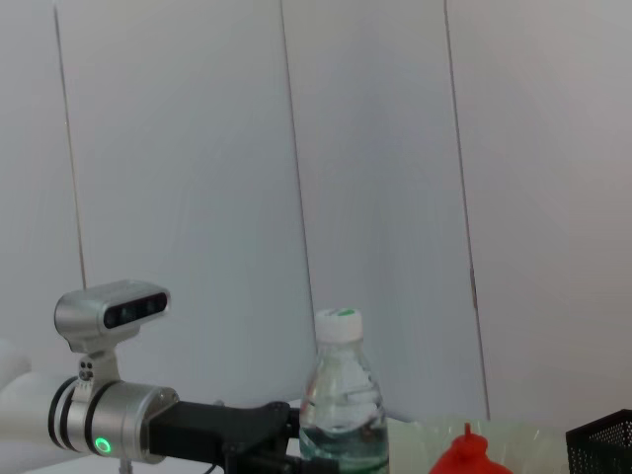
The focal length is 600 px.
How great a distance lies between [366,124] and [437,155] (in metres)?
0.16

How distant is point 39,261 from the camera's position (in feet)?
2.72

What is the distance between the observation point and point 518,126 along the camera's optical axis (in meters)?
0.63

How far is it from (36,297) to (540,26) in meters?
0.71

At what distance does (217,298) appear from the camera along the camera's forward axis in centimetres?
95.8

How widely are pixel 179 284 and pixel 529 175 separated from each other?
0.55 m

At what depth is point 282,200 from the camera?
3.365ft

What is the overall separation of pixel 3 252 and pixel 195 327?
0.29m

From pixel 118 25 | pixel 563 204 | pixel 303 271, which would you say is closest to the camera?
pixel 563 204

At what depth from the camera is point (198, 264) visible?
945mm

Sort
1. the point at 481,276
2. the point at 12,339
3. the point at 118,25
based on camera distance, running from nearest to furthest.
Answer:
1. the point at 481,276
2. the point at 12,339
3. the point at 118,25

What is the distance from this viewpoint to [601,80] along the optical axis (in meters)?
0.55

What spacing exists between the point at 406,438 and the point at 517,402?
13.6 cm

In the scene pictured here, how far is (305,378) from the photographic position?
103.5 centimetres

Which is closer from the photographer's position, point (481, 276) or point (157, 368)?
point (481, 276)

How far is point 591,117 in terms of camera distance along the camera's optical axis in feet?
1.83

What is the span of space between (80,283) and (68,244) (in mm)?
58

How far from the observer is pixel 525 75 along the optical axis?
615 mm

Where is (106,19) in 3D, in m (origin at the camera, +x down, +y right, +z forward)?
(-0.322, -0.318, 0.888)

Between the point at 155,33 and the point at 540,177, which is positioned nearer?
the point at 540,177

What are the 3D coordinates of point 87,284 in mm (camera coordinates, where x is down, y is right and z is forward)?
(67, -336, 861)

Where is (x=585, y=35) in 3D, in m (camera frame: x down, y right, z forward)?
(-0.187, 0.242, 0.556)

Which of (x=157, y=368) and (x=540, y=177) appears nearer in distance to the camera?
(x=540, y=177)
